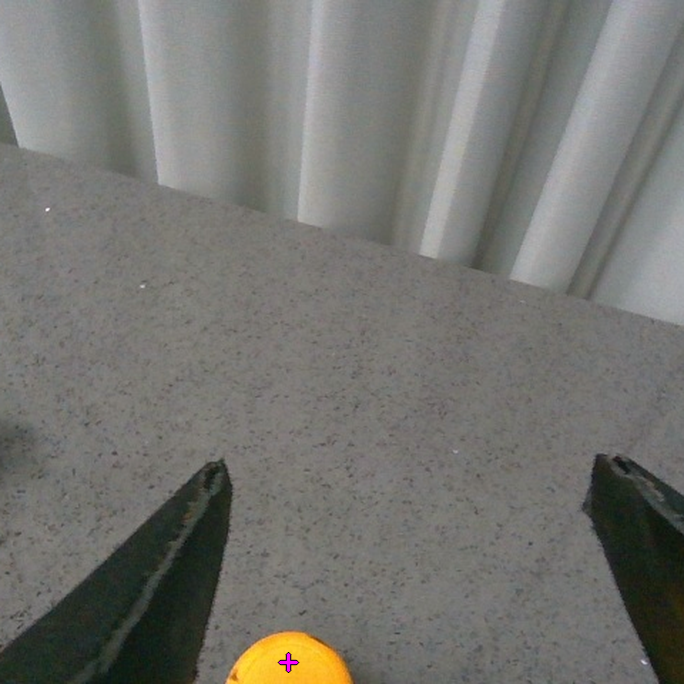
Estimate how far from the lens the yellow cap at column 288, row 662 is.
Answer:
around 6.7 in
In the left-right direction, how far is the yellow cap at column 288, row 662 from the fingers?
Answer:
left by 1.0 in
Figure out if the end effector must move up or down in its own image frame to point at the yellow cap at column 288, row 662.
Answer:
down
